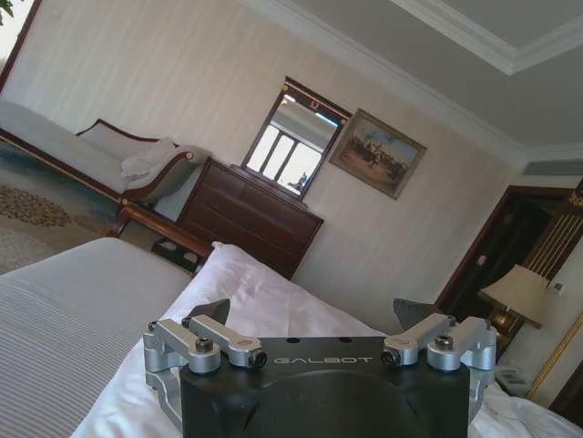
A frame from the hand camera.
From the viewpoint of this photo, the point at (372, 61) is 351.0 centimetres away.
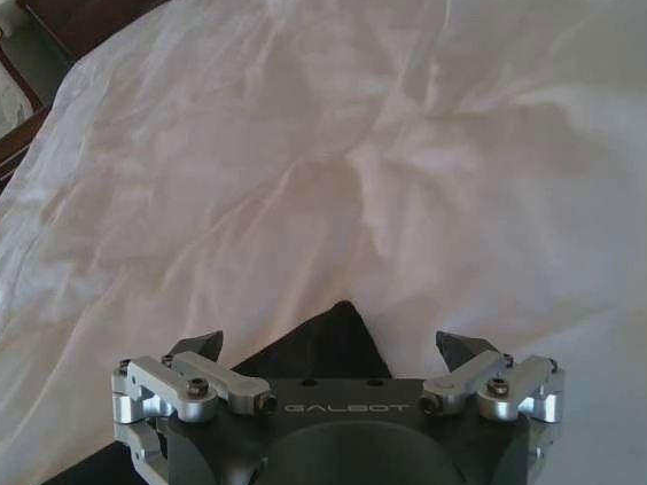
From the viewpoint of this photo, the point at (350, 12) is 55.4 centimetres away.
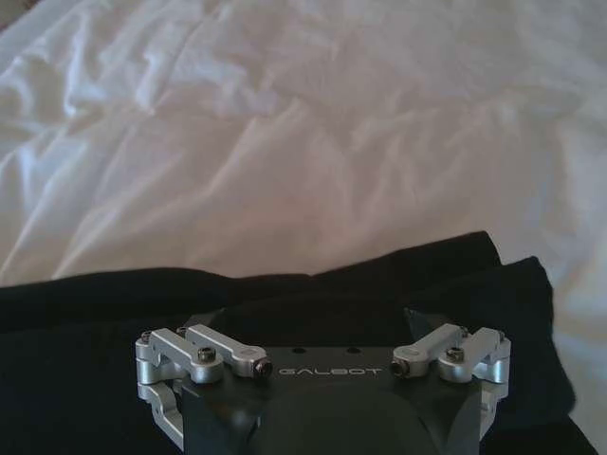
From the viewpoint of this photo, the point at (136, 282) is 24.0 centimetres away.
